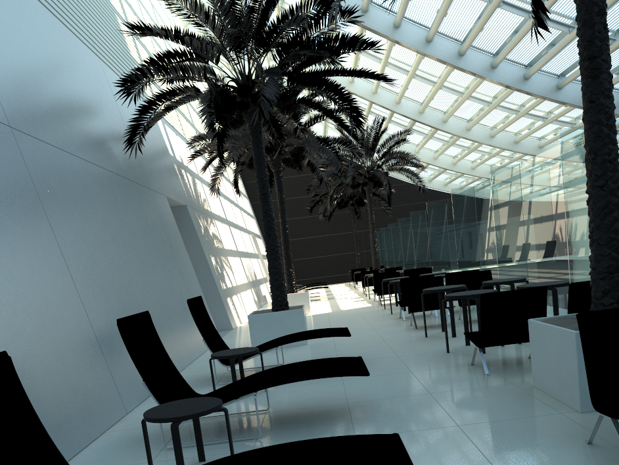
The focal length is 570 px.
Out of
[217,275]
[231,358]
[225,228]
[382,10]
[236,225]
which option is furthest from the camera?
[236,225]

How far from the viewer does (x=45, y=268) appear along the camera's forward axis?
5757 millimetres

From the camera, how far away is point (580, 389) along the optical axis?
428cm

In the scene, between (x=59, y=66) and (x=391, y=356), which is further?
(x=59, y=66)

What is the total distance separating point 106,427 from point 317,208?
98.9 feet

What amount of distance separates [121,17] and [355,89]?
966 centimetres

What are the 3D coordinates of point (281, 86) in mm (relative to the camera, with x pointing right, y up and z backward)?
(-476, 2451, -10456)

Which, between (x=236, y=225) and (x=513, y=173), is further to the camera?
(x=236, y=225)

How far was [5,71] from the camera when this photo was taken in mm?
6856

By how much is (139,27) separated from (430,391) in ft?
23.4

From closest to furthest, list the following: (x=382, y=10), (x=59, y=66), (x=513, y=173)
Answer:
(x=59, y=66)
(x=513, y=173)
(x=382, y=10)

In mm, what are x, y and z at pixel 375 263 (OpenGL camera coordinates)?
(2723, -1282, -23748)

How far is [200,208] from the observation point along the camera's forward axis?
53.7ft

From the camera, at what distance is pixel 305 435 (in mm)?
4561

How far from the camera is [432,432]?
424 centimetres

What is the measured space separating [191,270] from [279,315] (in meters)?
3.06

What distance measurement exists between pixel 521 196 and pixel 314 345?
4.37 m

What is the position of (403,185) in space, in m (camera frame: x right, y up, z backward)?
(5.67, 2.72, -35.41)

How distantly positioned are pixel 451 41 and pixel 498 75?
157cm

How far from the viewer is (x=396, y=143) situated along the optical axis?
2289cm

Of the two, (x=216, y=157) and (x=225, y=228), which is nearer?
(x=216, y=157)

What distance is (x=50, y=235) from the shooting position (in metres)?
6.21

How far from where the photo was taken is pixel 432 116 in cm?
2280
